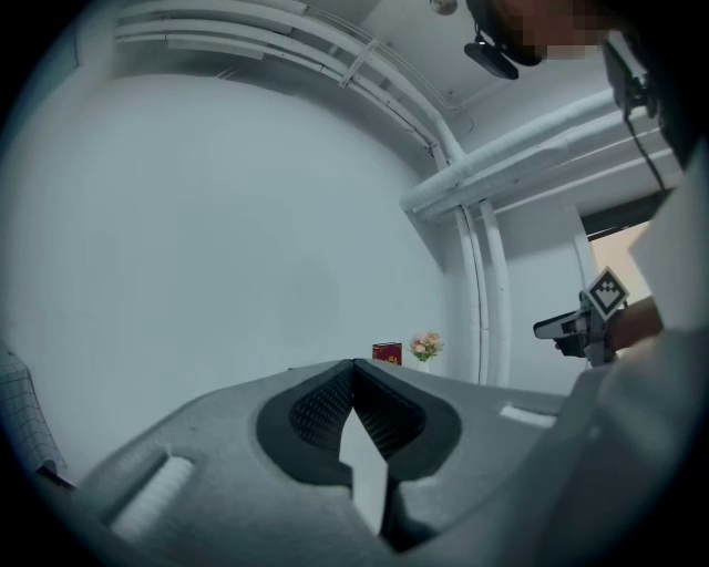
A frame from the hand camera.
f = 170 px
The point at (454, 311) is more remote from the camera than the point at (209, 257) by 79.2 cm.
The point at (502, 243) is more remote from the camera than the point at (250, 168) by 39.2 cm.
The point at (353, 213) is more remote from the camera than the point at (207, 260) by 42.3 cm.
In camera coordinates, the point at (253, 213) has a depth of 58.9 cm.
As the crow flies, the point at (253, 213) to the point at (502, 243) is 154.8 cm.
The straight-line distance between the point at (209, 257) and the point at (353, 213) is 71.9 cm.
